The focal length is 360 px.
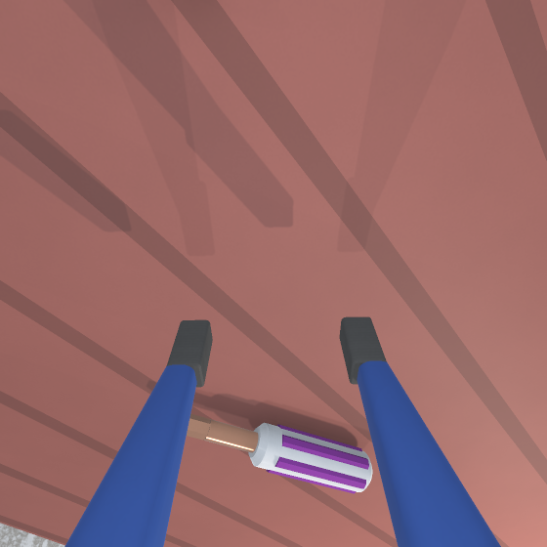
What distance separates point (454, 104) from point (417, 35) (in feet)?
0.07

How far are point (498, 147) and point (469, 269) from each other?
1.67 inches

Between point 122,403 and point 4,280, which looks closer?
point 4,280

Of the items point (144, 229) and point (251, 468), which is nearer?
point (144, 229)

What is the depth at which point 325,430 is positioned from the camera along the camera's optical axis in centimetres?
17.9

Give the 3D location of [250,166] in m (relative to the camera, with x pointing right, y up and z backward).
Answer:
(-0.007, 0.032, -0.105)

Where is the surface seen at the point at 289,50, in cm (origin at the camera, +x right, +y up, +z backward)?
(0.4, 5.6, -8.9)

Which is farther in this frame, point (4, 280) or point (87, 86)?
point (4, 280)

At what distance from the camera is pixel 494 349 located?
149 millimetres

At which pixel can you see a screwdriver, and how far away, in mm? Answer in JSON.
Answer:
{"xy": [291, 453], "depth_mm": 162}

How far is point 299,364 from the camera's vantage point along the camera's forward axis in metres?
0.15

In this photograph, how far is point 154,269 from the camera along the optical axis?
0.12 metres

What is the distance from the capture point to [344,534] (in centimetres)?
24.8

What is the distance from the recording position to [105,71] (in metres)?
0.09

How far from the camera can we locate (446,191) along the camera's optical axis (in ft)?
0.36

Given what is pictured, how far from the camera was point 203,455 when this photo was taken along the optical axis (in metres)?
0.19

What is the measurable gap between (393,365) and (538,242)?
0.07 metres

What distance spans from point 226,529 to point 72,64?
0.898ft
